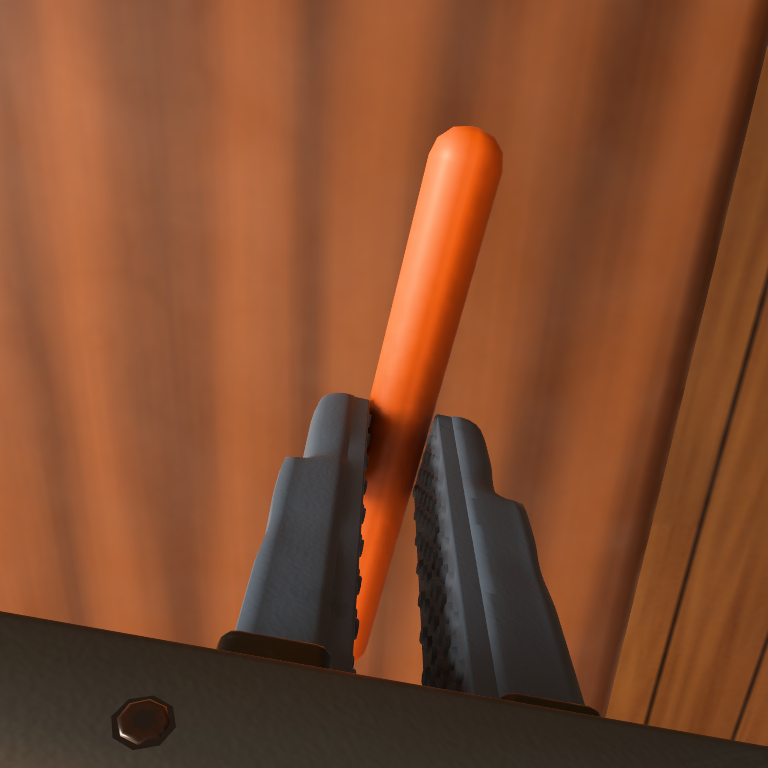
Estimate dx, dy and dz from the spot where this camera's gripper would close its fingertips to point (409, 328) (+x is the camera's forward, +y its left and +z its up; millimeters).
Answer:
(-15, -3, 24)

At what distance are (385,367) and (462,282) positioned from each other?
0.02m

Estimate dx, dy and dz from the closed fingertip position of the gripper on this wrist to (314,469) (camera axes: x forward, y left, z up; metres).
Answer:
(-0.036, 0.013, -0.001)

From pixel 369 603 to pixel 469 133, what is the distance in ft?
0.34

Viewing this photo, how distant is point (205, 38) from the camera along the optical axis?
0.725 ft

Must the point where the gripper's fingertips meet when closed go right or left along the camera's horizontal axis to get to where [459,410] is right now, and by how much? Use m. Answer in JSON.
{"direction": "right", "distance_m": 0.027}

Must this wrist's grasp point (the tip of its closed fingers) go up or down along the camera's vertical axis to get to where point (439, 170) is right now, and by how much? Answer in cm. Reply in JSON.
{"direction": "up", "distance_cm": 5.1}

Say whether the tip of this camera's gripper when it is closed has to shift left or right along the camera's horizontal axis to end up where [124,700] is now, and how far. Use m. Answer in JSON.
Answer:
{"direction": "left", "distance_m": 0.022}

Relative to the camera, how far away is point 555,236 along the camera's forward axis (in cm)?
24.4

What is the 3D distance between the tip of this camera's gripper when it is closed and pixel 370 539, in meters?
0.02

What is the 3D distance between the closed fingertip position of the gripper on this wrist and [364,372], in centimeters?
11.6

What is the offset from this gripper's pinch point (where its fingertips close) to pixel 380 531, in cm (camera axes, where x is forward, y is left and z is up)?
(0.4, 0.3, -1.9)

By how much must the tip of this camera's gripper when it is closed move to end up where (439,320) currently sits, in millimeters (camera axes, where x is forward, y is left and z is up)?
(-16, -9, 25)

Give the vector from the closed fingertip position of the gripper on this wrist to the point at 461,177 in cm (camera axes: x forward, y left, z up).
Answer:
(-2.7, -1.2, 5.0)

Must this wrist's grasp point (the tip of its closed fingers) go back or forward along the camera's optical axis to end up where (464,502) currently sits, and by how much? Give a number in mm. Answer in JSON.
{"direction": "back", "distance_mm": 33}

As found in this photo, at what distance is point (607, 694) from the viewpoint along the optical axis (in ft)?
1.11

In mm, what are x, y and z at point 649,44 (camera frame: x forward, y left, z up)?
(220, -83, 106)

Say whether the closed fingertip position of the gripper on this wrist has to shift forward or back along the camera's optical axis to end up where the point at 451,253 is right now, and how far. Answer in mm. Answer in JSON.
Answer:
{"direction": "back", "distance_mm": 22}

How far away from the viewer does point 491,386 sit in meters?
0.27
